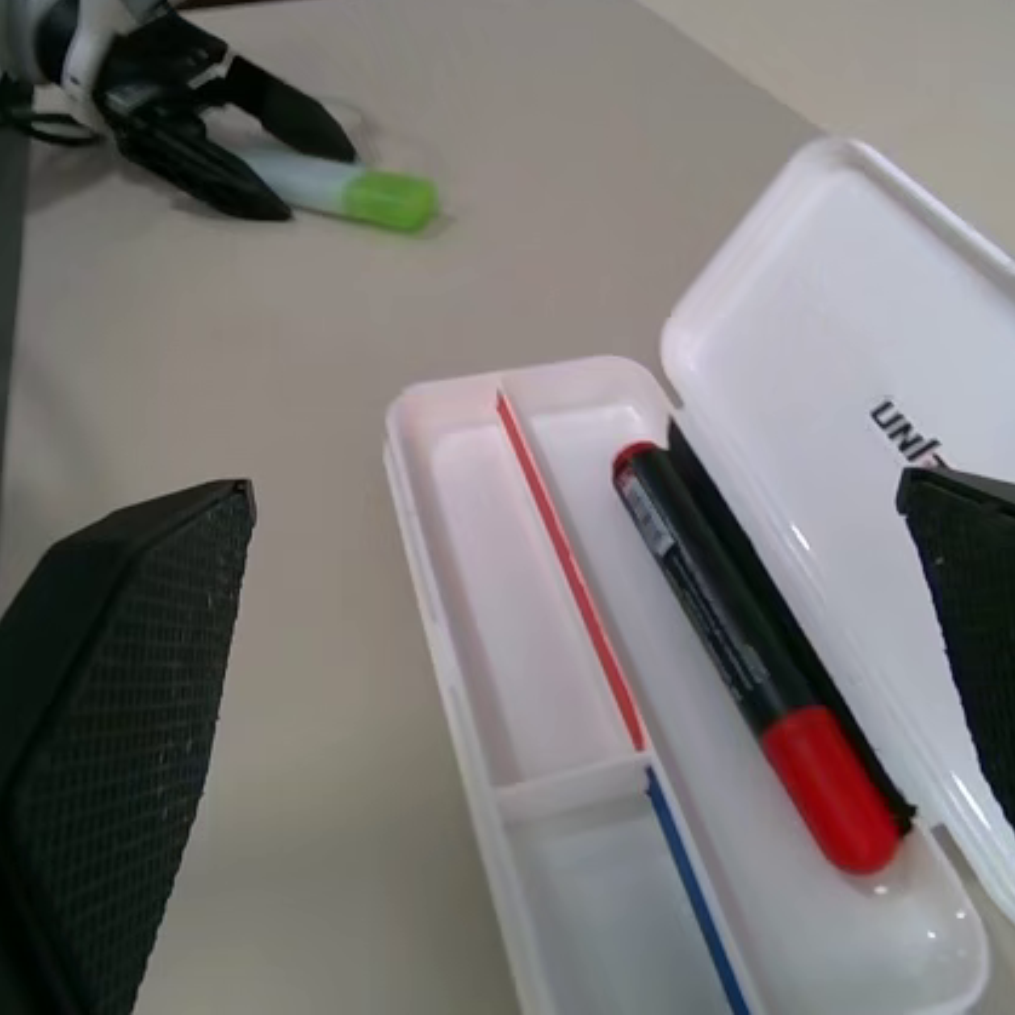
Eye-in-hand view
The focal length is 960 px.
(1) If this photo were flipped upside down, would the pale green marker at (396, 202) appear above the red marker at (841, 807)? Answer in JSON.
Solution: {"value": "no"}
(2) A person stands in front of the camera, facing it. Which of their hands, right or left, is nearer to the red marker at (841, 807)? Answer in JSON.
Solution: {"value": "left"}
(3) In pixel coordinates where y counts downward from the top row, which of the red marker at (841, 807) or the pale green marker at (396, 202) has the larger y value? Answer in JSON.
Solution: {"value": "the red marker"}
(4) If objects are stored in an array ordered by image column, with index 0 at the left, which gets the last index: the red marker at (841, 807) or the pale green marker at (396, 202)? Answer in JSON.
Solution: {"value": "the red marker"}
